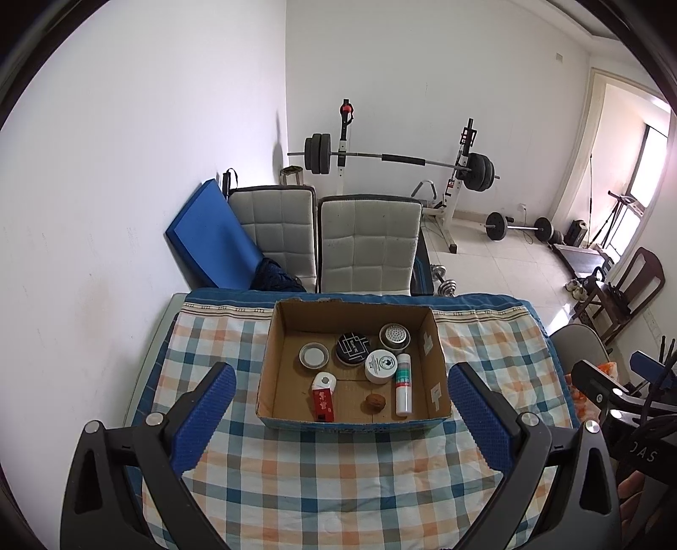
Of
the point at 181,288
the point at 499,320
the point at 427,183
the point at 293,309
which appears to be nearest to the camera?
the point at 293,309

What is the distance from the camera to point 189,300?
2.085ft

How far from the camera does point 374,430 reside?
1.350 feet

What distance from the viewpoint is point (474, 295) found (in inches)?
27.70

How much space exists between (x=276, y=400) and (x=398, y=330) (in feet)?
0.96

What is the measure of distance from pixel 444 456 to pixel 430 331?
26.6cm

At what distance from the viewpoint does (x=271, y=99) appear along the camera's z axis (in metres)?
1.34

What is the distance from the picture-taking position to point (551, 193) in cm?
203.1

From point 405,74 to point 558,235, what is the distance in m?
2.35

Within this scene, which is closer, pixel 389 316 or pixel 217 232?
pixel 389 316

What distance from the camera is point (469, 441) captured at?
0.42 meters

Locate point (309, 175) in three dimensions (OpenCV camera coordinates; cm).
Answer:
(-25.6, -94.4, 202.2)

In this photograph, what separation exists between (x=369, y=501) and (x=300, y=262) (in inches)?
36.66

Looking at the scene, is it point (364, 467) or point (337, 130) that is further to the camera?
point (337, 130)

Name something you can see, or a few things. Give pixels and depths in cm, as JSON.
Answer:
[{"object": "black round tin", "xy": [352, 348], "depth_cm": 54.2}, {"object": "checkered tablecloth", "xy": [339, 474], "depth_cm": 37.9}, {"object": "white jar", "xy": [381, 366], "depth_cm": 50.2}, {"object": "blue mat", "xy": [212, 237], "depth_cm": 79.2}, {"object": "small white lid", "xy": [314, 354], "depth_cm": 52.8}, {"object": "metal shaker tin", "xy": [394, 336], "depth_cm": 52.9}]

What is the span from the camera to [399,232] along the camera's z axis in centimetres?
93.8

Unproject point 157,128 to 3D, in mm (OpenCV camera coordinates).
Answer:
(-489, -425, 463)

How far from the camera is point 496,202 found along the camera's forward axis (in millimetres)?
2240
